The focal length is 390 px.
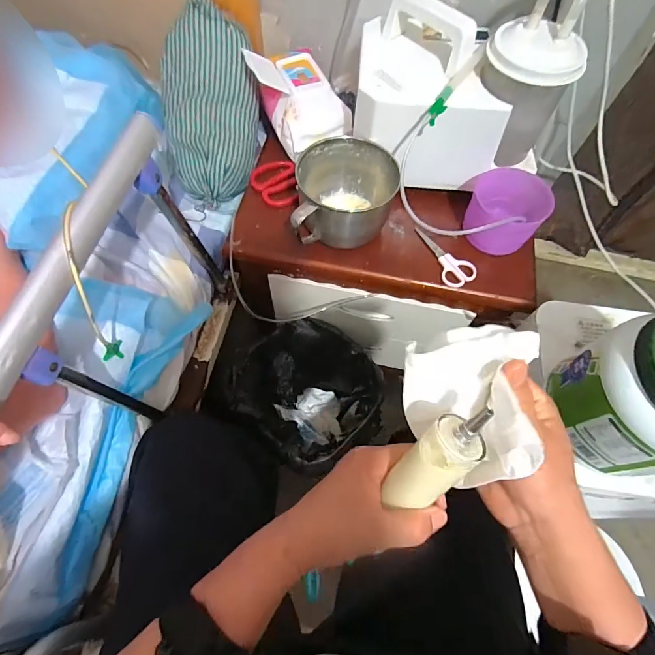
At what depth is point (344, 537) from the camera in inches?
10.99

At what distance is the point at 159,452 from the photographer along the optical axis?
1.643 ft

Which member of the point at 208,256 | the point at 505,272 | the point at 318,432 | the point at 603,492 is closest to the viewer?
the point at 603,492

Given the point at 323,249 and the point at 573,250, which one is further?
the point at 573,250

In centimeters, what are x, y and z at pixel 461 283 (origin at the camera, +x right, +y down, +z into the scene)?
(19.2, -6.3, 55.7)

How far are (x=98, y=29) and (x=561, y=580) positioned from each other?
941 millimetres

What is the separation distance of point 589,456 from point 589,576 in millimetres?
180

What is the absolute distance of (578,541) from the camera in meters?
0.256

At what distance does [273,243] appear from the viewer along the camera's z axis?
0.593 meters

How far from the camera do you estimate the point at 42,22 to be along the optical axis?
0.611 metres

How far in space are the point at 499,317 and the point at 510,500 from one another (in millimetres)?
381

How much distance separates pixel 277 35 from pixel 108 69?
0.929 feet

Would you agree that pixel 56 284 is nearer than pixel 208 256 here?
Yes

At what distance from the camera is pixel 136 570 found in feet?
1.443

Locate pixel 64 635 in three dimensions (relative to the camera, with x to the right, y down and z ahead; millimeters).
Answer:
(-263, 308, 390)

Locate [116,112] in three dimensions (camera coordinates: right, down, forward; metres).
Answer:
(-0.330, -0.336, 0.608)

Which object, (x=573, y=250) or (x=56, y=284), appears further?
(x=573, y=250)

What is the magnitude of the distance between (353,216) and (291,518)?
0.394 metres

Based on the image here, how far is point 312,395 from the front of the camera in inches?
36.50

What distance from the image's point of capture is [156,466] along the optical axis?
49.4 cm

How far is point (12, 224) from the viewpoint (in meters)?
0.497

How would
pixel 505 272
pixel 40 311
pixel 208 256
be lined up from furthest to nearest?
1. pixel 208 256
2. pixel 505 272
3. pixel 40 311

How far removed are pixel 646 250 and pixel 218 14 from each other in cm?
114.2
